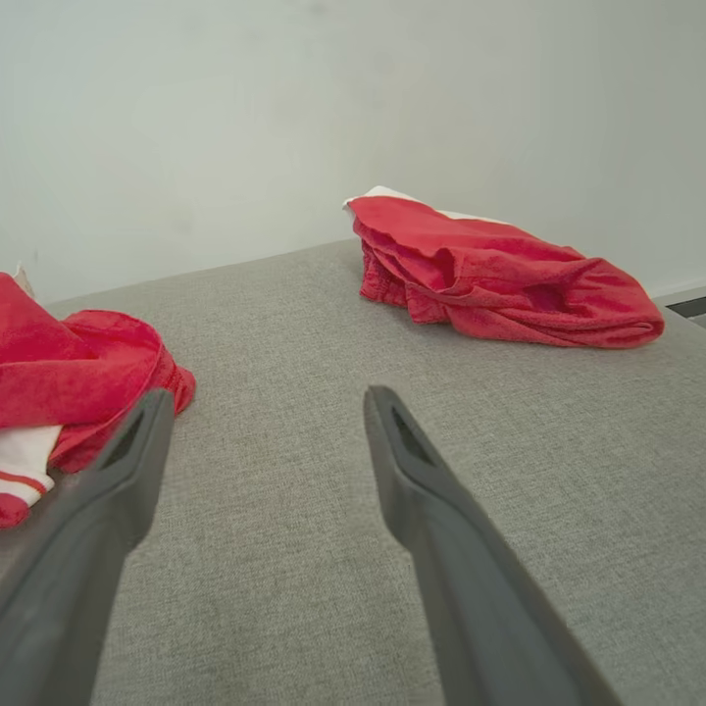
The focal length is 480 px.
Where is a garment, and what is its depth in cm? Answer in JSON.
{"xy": [456, 266], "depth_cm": 25.3}
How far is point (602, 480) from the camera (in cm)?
20.0
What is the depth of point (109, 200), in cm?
56.9
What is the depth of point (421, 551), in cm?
8.0
